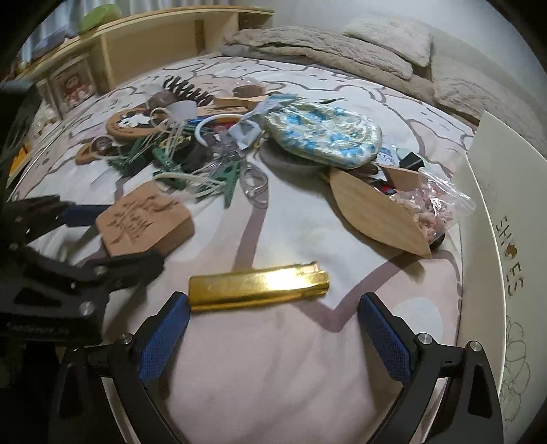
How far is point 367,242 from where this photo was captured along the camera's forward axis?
5.50 inches

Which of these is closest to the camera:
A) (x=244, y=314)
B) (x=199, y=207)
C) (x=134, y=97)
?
(x=244, y=314)

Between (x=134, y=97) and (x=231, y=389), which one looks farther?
(x=134, y=97)

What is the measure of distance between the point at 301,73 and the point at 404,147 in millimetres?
475

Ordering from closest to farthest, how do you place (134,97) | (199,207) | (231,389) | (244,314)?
1. (231,389)
2. (244,314)
3. (199,207)
4. (134,97)

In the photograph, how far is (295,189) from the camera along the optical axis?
0.173 meters

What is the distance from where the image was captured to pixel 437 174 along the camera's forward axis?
0.210 metres

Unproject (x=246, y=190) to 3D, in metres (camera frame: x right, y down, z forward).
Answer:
(-0.025, -0.038, 0.173)

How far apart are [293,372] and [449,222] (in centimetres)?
14.8

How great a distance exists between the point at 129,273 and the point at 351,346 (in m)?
0.127

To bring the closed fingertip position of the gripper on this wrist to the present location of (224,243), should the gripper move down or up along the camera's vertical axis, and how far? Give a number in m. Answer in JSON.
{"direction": "up", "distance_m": 0.031}

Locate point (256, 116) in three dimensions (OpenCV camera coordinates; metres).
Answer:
(-0.021, -0.130, 0.205)

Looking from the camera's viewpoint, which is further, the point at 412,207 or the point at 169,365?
the point at 412,207

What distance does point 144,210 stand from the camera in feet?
0.440

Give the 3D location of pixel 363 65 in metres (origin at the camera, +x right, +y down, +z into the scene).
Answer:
(0.324, -0.624, 0.536)

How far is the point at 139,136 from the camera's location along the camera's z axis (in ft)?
0.663

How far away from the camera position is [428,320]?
10.0 centimetres

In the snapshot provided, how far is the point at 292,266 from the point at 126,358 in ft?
0.321

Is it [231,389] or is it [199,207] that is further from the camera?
[199,207]

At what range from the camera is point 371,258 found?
132 millimetres

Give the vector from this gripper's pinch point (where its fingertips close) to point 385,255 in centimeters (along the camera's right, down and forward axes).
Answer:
(7.5, -2.2, 0.4)

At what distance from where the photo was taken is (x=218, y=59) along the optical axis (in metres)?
0.644

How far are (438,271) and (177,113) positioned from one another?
325mm

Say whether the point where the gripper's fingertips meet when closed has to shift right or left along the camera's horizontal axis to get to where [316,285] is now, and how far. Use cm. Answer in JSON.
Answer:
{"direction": "right", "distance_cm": 2.2}

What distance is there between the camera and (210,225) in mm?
148

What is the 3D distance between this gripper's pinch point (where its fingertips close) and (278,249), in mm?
28

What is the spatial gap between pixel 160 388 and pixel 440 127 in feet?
2.064
